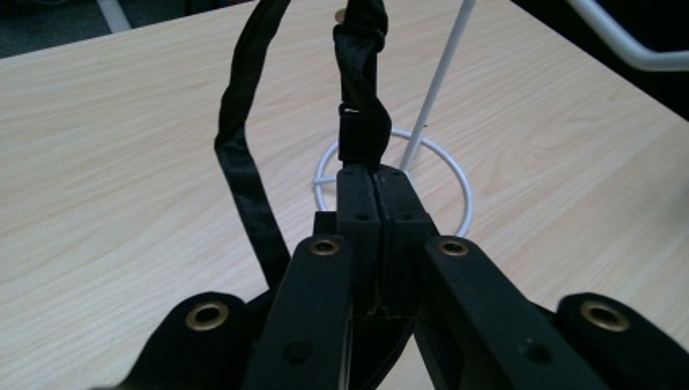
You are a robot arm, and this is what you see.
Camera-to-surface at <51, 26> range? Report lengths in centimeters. approximately 133.9 centimeters
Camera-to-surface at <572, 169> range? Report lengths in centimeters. approximately 35.6 centimeters
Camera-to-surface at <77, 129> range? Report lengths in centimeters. approximately 30.4 centimeters
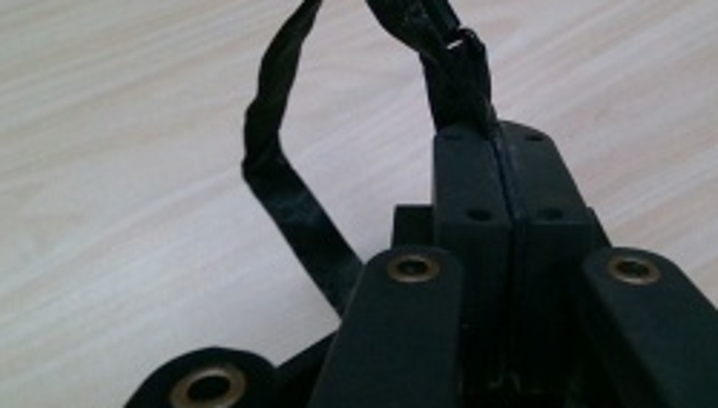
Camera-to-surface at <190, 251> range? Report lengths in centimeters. approximately 25.2 centimeters
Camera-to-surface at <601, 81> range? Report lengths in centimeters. approximately 25.9 centimeters
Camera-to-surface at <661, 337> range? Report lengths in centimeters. approximately 6.2 centimeters
